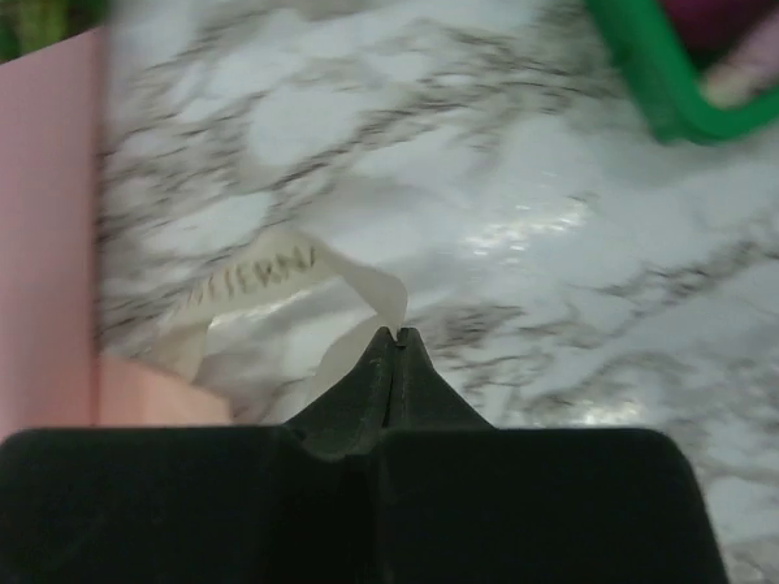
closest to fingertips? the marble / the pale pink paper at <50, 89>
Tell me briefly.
My pick is the marble.
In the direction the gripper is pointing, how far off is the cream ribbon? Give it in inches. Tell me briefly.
Approximately 3.9 inches.
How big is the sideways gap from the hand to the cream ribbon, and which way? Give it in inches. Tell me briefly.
2.5 inches to the left, roughly.
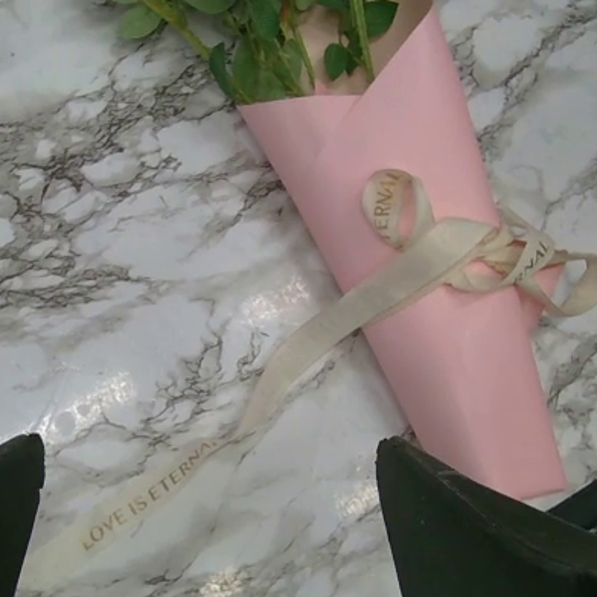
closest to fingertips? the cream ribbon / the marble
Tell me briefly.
My pick is the cream ribbon.
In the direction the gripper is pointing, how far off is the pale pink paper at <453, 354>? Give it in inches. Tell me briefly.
Approximately 6.6 inches.
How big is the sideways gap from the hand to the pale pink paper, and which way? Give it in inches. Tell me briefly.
5.7 inches to the right, roughly.
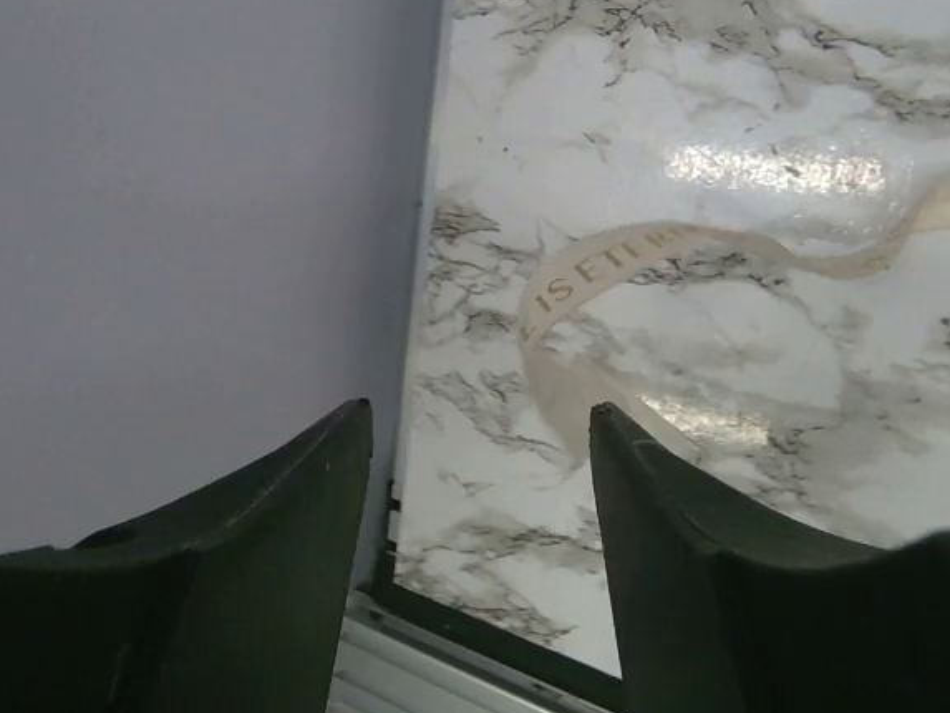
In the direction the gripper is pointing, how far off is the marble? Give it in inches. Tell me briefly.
Approximately 6.9 inches.
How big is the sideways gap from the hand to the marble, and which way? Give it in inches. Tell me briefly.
4.8 inches to the right, roughly.
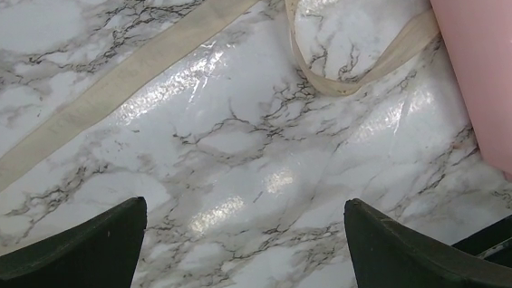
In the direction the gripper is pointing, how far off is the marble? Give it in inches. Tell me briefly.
Approximately 4.7 inches.
